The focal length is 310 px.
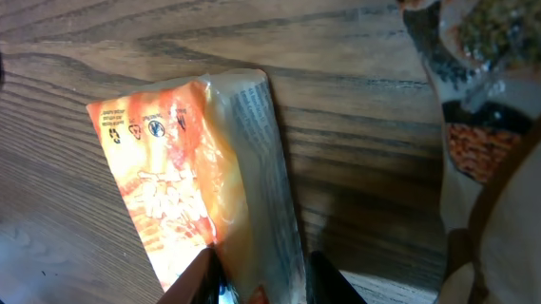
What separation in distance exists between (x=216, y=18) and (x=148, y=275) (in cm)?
15.1

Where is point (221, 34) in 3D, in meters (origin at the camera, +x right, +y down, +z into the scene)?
(-0.014, -0.033, 0.087)

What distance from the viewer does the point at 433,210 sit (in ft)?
0.25

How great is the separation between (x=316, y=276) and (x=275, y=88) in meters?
0.05

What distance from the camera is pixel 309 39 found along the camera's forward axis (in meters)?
0.07

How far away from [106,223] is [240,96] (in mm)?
148

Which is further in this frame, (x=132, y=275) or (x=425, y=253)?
(x=132, y=275)

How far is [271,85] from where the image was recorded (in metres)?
0.09

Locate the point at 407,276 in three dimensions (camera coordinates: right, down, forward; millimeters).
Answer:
(38, 35, 86)

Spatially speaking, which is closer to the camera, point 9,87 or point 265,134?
point 265,134

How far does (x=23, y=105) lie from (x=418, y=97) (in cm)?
20.5

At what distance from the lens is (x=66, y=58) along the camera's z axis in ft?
0.44

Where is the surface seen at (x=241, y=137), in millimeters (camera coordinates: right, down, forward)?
(-7, -3, 73)

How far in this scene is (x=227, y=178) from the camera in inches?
2.83

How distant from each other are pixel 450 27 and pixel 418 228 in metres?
0.05

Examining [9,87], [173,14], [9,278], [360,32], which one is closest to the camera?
[360,32]

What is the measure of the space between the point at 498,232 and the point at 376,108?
0.114 feet

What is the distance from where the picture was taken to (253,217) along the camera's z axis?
7.7 centimetres

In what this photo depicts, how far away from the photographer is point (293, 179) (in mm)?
93

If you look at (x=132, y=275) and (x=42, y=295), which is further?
(x=42, y=295)

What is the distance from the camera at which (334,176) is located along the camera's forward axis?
3.37 inches

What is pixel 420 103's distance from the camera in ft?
0.22

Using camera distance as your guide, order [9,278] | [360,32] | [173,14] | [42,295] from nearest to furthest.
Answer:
[360,32] < [173,14] < [42,295] < [9,278]
